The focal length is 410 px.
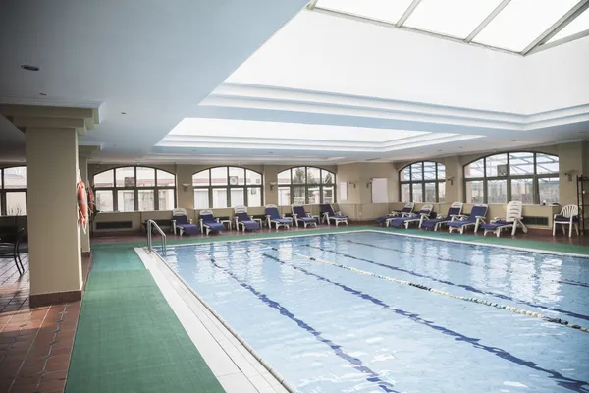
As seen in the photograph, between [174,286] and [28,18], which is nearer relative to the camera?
[28,18]

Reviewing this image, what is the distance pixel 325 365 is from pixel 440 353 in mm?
1191

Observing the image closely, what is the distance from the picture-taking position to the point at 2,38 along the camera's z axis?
3334 mm

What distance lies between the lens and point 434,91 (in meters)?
8.00

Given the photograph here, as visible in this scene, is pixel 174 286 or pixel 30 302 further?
pixel 174 286

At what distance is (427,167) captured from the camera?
18453 millimetres

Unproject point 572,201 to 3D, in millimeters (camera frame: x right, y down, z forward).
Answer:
(8531, 166, 12570)

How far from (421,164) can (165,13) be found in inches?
674

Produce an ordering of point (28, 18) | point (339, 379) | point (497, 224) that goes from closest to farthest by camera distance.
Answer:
point (28, 18) < point (339, 379) < point (497, 224)

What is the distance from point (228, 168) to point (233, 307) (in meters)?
13.0

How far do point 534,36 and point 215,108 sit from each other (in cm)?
628

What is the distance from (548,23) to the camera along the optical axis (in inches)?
291

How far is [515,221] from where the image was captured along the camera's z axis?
13133 mm

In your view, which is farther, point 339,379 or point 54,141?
point 54,141

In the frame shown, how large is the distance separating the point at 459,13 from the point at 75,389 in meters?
7.58

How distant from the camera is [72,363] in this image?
12.2 ft

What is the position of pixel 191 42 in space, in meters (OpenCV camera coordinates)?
(-0.89, -1.34, 3.58)

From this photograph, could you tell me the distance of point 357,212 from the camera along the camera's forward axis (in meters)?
19.1

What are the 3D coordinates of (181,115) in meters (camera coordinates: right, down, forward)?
(-1.89, -1.35, 6.82)

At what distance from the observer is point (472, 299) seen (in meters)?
5.98

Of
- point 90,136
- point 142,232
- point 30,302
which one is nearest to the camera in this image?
point 30,302

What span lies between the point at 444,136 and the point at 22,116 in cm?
1041

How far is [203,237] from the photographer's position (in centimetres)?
1427
